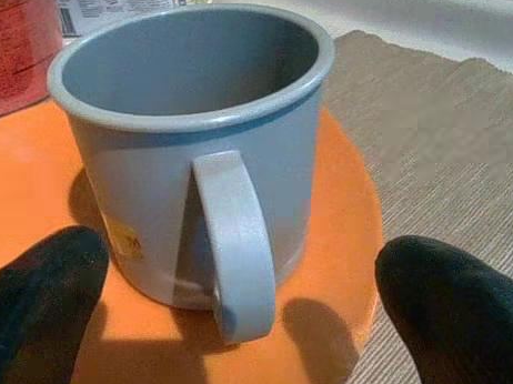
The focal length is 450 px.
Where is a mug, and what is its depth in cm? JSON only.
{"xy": [194, 150], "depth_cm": 10.7}
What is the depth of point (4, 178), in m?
0.23
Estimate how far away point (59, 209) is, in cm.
20.6
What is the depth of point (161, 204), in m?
0.12
